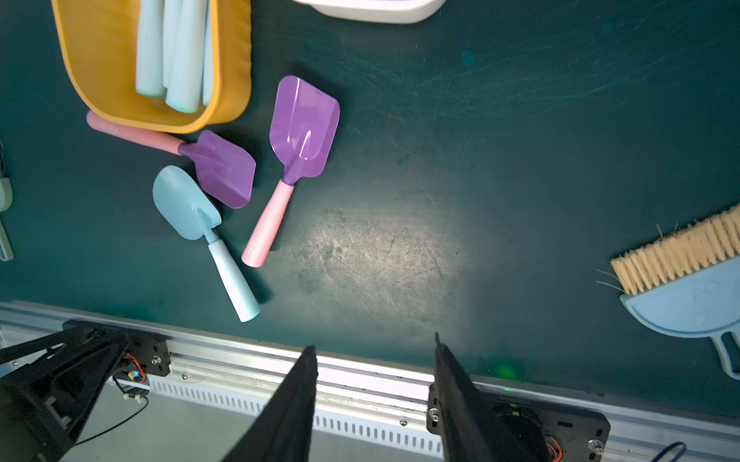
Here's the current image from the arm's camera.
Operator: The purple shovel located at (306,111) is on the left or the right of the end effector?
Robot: Left!
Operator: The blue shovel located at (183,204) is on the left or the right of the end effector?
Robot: Left!
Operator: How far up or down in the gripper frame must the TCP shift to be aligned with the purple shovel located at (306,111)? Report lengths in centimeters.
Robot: Nudge it 6cm up.
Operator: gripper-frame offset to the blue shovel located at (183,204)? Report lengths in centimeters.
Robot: It's 24cm left, 4cm down and 23cm forward in the gripper's frame.
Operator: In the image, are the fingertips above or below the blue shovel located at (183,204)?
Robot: The fingertips appear below the blue shovel located at (183,204) in the image.
